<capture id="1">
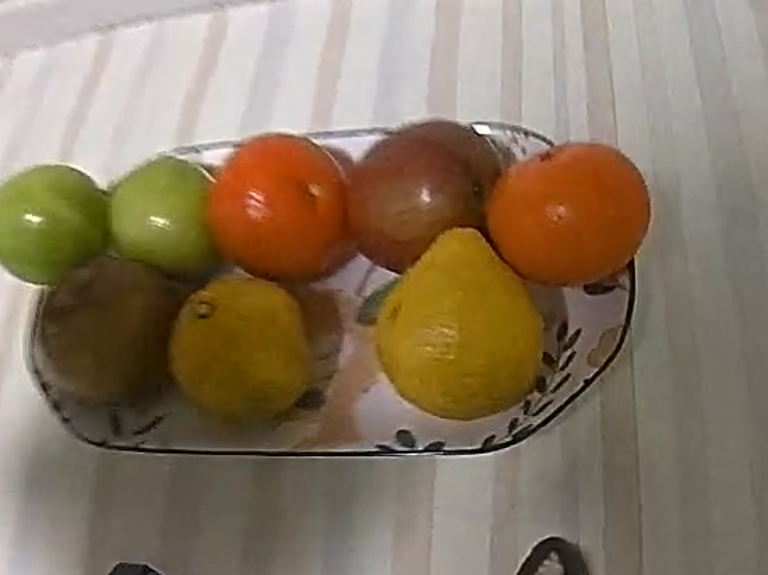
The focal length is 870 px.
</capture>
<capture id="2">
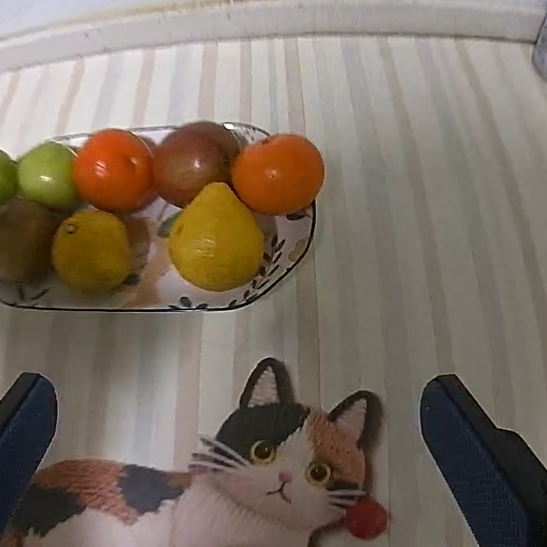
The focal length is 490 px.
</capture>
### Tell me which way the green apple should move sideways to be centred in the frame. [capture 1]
right

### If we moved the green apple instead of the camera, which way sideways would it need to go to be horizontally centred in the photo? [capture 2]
right

